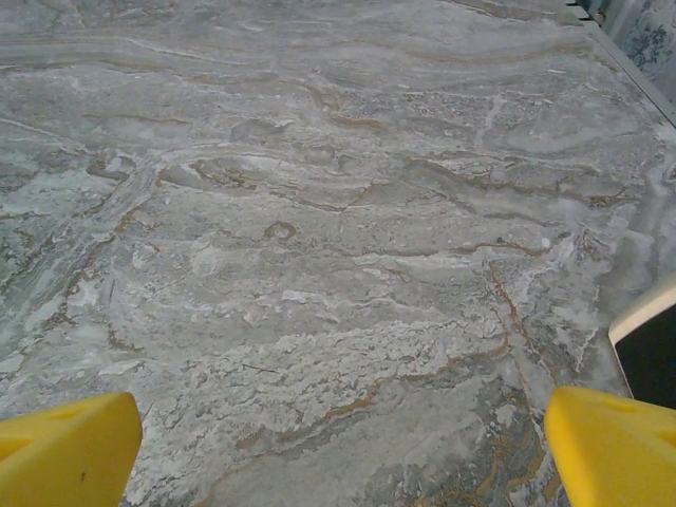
### please estimate depth for point (44, 75)
(Unit: mm) A rough figure will do. Format: JSON
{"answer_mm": 272}

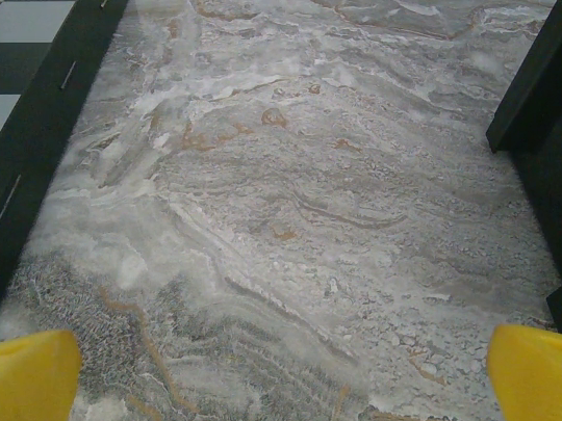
### please estimate depth for point (113, 153)
(Unit: mm) A rough figure will do. Format: JSON
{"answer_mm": 207}

